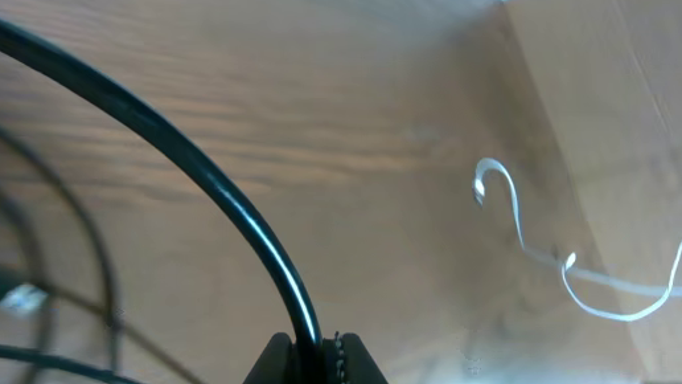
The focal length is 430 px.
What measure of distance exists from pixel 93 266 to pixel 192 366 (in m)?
0.080

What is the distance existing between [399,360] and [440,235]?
0.157 m

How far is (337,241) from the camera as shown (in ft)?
1.184

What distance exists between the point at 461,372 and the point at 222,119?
0.331 meters

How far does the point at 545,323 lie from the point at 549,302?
4.0 centimetres

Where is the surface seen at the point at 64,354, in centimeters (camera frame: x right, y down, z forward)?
(-13.7, 8.0, 20.1)

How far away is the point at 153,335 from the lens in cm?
23.4

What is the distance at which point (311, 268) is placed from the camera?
0.332m

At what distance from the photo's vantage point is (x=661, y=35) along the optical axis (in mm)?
767

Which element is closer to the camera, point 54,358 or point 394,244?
point 54,358

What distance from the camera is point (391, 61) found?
0.523 metres

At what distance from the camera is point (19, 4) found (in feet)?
0.783

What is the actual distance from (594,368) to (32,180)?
757 mm

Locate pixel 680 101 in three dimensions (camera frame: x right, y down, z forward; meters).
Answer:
(0.573, -0.153, 0.760)

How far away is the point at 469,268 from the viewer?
1.639ft

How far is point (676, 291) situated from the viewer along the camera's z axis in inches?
31.02

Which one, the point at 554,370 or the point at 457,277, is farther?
the point at 554,370

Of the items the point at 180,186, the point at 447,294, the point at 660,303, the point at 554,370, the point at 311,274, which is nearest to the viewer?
the point at 180,186

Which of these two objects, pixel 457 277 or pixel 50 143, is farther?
pixel 457 277

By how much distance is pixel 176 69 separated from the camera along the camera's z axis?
0.302m

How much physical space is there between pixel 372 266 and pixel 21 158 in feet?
0.886

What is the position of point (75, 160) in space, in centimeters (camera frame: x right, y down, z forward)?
(-15.0, -1.8, 23.4)

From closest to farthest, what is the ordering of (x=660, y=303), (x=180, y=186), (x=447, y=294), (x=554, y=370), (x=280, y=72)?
(x=180, y=186)
(x=280, y=72)
(x=447, y=294)
(x=554, y=370)
(x=660, y=303)
